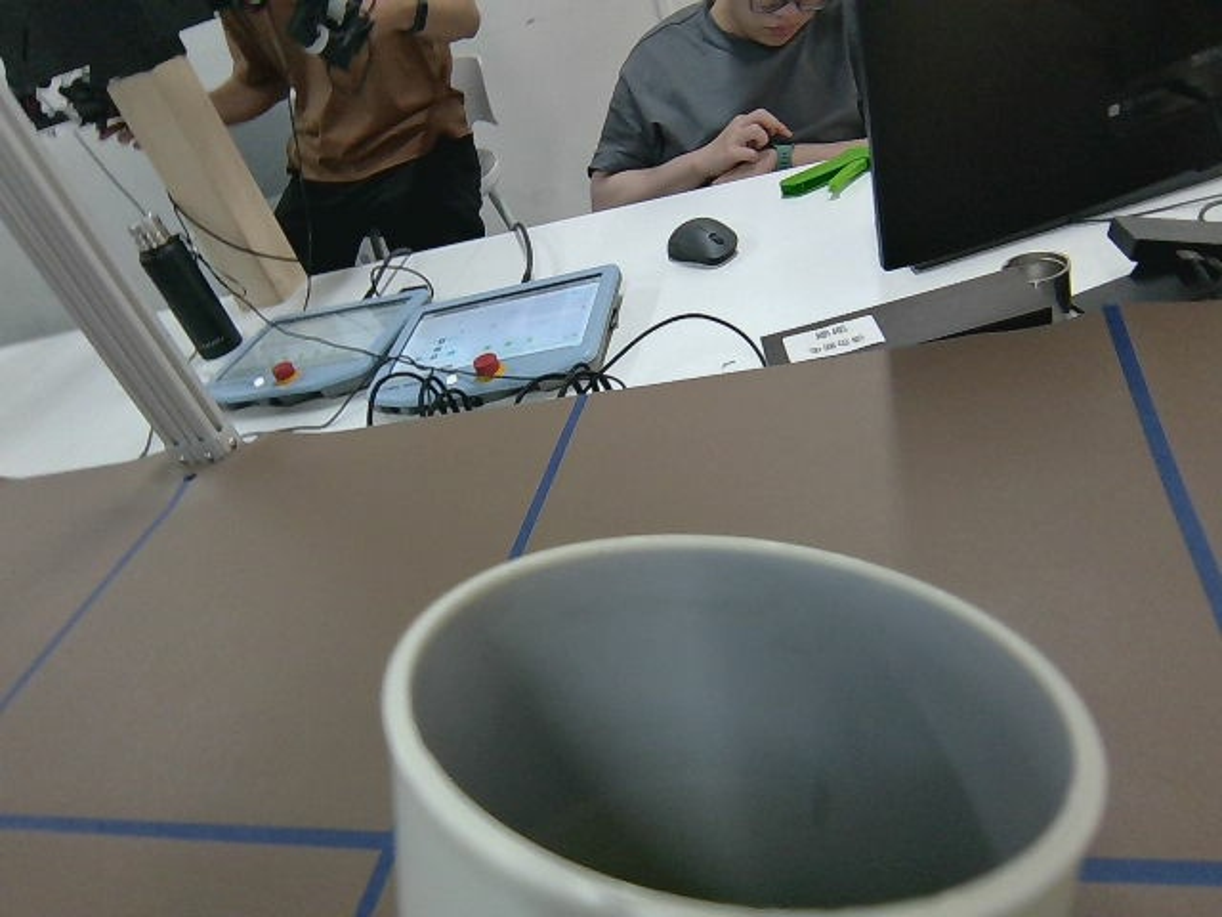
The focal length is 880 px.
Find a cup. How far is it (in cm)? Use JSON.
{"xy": [652, 725], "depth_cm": 15.4}
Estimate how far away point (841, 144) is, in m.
1.35
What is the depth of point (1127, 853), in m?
0.34
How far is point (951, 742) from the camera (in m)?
0.13
